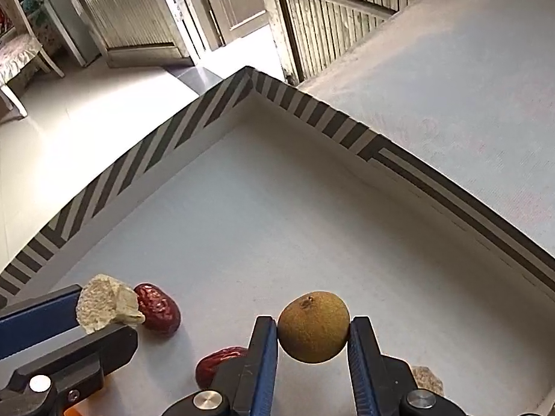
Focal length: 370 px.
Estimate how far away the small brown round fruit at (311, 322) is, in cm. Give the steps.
Real size ≈ 2.3 cm
Endpoints: (299, 297), (329, 358)
Apparent size = sqrt((329 - 299)^2 + (358 - 297)^2) = 68 px
Distance = focal length * real size / apparent size = 370 * 2.3 / 68 = 12.5 cm
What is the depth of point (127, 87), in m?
1.745
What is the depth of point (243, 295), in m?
0.166
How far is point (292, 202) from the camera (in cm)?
18.6
